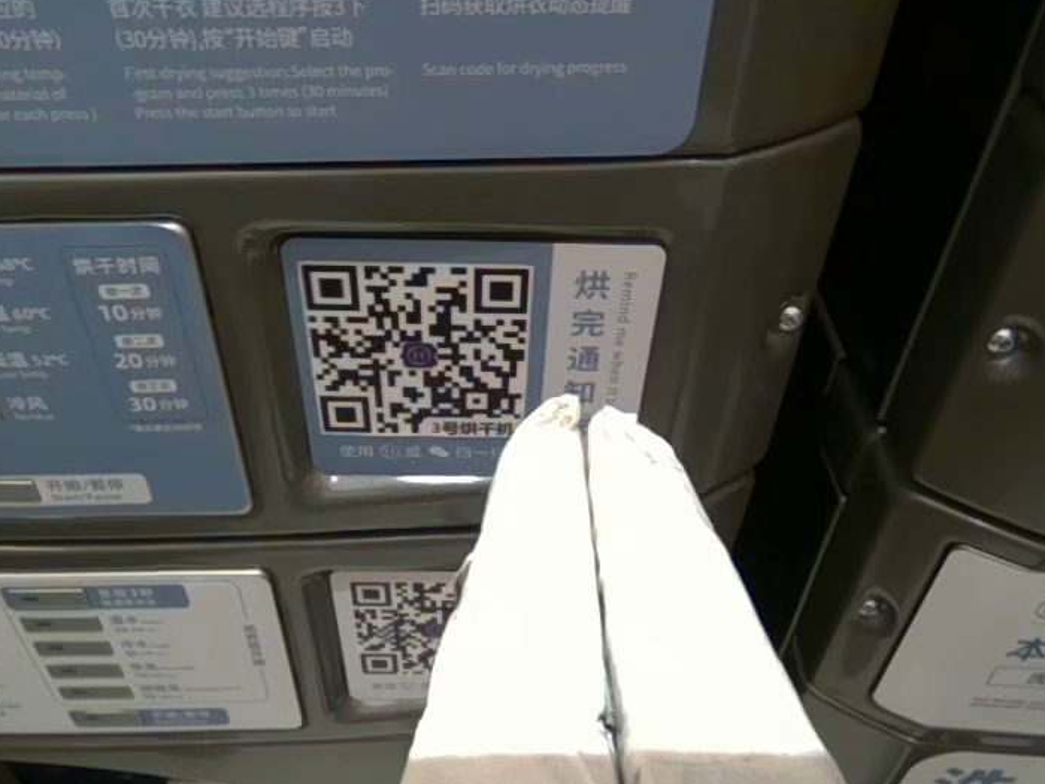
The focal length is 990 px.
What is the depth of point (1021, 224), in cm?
27.3
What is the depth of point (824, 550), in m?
0.407
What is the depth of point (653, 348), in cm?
27.3
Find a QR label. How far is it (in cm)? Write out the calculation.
Location: (415, 326)
Endpoints: (308, 347), (529, 350)
Apparent span = √((529 − 308)² + (350 − 347)²) = 221 px
Real span ≈ 6.0 cm
Depth = focal length × real span ÷ apparent span = 990 × 6.0 ÷ 221 = 26.9 cm
